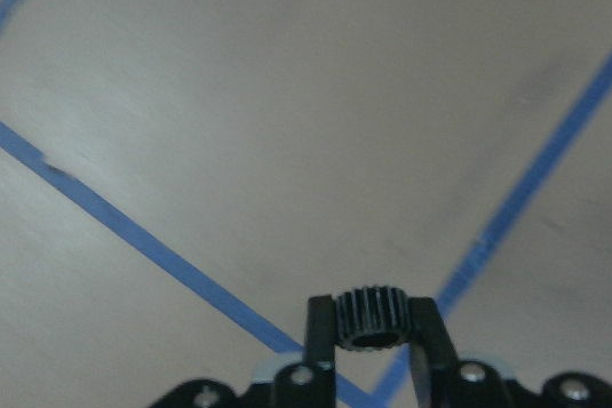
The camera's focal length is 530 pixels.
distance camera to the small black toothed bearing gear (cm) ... 14
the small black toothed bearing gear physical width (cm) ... 2
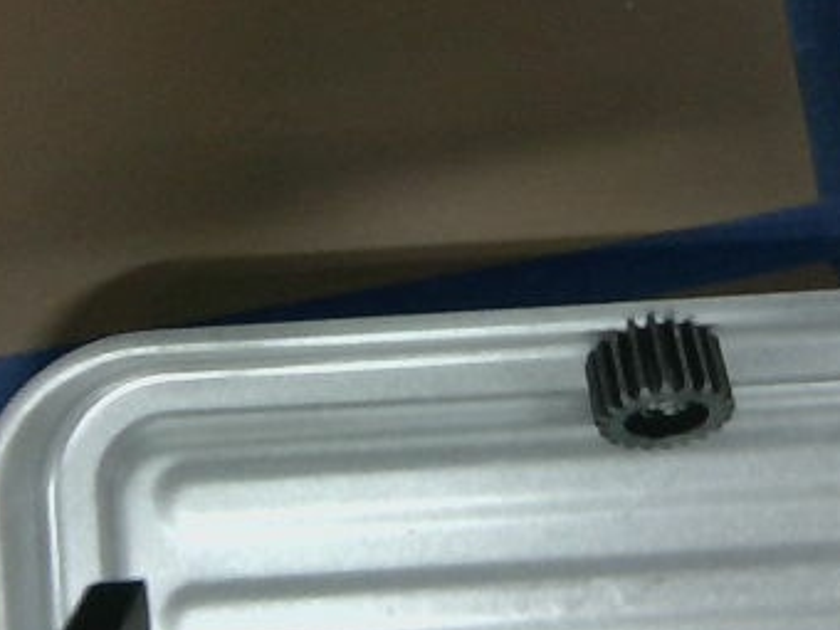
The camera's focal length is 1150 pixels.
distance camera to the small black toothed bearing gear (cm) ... 17
